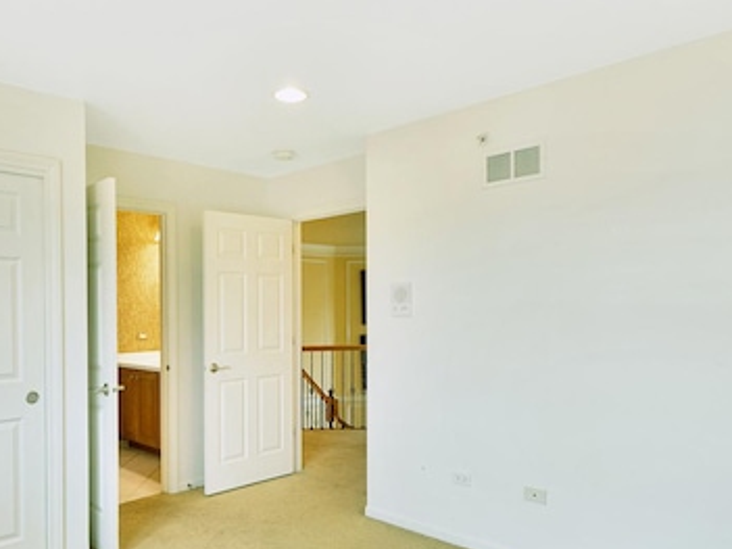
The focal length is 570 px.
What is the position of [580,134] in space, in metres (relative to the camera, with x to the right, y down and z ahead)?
(1.05, -0.69, 3.00)

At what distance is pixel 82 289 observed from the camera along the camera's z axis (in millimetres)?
2981

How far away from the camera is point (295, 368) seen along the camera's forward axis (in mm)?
4785

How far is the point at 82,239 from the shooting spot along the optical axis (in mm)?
2999

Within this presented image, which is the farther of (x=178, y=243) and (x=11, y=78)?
(x=178, y=243)

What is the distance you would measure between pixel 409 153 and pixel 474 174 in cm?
49

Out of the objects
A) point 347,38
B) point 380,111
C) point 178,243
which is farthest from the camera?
point 178,243

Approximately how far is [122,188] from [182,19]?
2039 mm

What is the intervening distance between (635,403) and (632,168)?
111 centimetres

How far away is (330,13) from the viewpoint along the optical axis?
7.53 feet

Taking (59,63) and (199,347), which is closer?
(59,63)

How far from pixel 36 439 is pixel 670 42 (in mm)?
3596

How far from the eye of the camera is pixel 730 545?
251 centimetres

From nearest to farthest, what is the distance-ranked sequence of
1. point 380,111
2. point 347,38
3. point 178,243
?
1. point 347,38
2. point 380,111
3. point 178,243

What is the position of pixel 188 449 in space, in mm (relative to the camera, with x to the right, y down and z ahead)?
(-1397, 1373, 4268)

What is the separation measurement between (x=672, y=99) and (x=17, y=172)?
3161 mm

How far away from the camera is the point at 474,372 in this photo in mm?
3313

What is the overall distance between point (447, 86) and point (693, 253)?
1.43 m

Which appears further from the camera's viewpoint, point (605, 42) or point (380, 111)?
point (380, 111)

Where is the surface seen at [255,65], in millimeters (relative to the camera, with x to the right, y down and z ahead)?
(-540, -982, 2745)

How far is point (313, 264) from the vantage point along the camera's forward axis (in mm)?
9120

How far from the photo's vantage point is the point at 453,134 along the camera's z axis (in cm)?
348

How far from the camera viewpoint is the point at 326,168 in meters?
4.57
